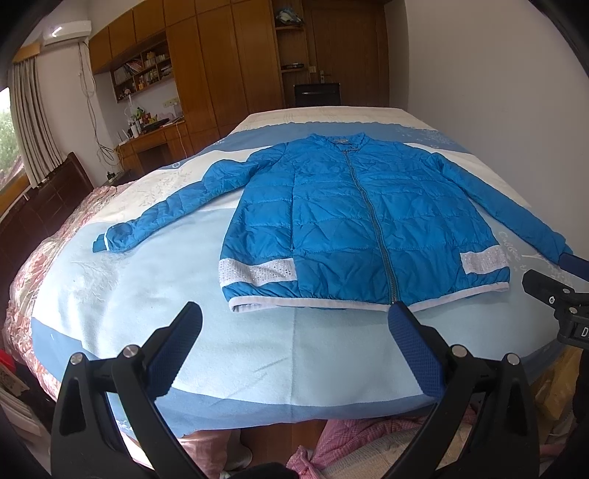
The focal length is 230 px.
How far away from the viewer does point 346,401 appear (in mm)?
165

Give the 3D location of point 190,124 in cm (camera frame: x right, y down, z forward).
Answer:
(-110.9, -124.9, 196.6)

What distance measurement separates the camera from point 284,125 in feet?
2.753

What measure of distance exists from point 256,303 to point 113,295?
10.74 inches

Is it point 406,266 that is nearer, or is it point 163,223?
point 406,266

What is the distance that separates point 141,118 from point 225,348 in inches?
132.53

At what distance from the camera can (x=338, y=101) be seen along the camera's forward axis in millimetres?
1713

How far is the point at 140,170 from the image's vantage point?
2.243 metres

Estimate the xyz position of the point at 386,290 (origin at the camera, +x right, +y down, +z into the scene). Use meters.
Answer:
(0.096, 0.051, 0.220)

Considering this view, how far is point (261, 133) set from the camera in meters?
0.767

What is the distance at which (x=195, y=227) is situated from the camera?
1.228 ft

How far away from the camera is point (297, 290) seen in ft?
0.749

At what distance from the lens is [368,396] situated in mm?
163

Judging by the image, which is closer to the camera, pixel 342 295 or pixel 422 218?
pixel 342 295

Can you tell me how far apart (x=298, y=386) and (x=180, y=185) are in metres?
0.537

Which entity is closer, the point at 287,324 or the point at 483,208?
the point at 287,324

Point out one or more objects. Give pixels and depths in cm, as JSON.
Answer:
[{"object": "blue quilted jacket", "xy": [353, 217], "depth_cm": 30.7}, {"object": "bed", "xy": [257, 346], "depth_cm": 21.0}]

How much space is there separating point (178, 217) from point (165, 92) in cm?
292.2
